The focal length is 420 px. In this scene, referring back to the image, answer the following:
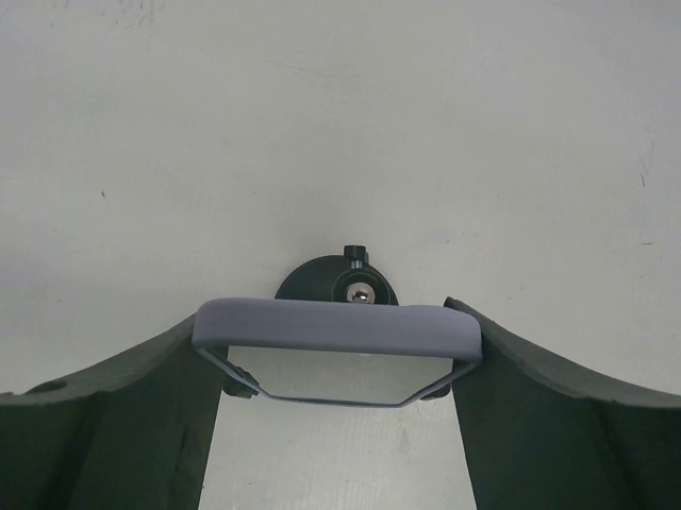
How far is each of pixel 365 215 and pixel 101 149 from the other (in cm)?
25.2

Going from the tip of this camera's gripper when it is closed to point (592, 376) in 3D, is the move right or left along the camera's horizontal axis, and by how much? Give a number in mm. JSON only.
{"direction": "right", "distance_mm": 50}

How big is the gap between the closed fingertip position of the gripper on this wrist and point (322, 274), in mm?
217

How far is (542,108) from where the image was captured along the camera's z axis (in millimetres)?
440

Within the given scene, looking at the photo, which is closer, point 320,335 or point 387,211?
point 320,335

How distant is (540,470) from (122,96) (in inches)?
17.66

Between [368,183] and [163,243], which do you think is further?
[368,183]

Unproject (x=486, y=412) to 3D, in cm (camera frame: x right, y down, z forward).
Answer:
(3.6, 3.8, 10.4)

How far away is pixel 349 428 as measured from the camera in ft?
1.139

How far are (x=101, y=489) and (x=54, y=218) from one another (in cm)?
36.8

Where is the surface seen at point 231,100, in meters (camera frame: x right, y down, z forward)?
(-0.108, -0.157, 0.405)

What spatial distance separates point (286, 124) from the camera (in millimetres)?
405

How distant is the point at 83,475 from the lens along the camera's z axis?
0.065 m

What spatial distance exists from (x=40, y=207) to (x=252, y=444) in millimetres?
277

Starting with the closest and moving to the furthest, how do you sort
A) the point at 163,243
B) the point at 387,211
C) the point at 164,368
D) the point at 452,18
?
the point at 164,368
the point at 163,243
the point at 387,211
the point at 452,18

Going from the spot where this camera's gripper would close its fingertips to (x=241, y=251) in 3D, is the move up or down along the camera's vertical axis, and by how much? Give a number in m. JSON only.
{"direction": "up", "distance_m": 0.026}

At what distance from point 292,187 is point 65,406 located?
343 millimetres

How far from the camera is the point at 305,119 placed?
1.340 feet

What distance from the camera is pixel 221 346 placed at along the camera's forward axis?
10.6 cm

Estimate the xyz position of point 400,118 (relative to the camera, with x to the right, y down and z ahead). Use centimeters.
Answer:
(6.0, -14.4, 41.9)

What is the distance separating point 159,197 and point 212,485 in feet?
0.818

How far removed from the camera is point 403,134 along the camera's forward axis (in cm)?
41.6

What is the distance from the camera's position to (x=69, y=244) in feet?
1.175

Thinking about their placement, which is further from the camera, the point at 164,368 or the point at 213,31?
the point at 213,31

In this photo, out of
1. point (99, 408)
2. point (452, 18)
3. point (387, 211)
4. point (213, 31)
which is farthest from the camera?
point (452, 18)

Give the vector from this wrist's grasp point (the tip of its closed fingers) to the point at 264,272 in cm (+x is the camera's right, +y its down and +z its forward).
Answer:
(-6.7, -0.7, 22.1)

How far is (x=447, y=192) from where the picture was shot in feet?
1.332
